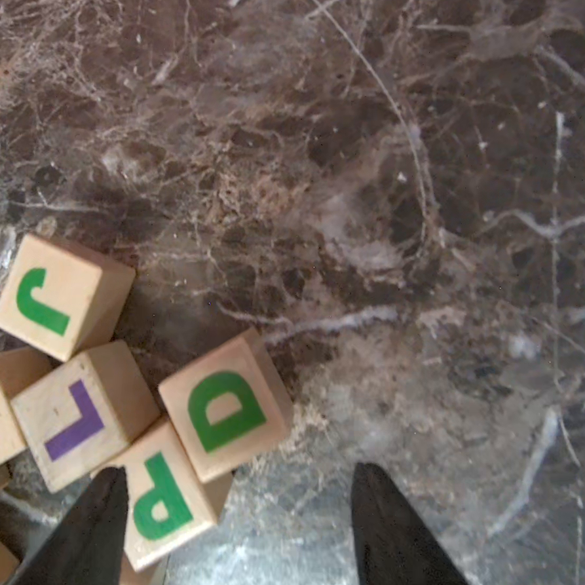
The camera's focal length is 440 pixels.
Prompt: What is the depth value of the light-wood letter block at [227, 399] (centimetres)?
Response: Depth: 12.7 centimetres.

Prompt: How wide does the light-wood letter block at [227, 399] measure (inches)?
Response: roughly 1.3 inches

